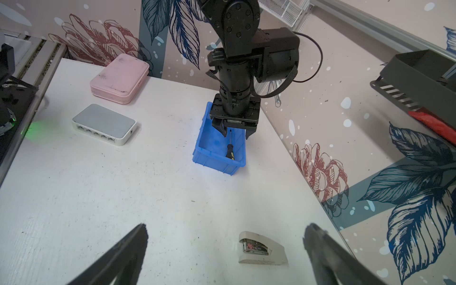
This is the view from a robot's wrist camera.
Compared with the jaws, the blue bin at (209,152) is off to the left.
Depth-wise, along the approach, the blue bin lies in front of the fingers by 26.1 cm.
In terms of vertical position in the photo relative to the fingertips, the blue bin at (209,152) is further up.
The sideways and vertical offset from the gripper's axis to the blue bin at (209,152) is 4.1 cm left and 10.1 cm down.
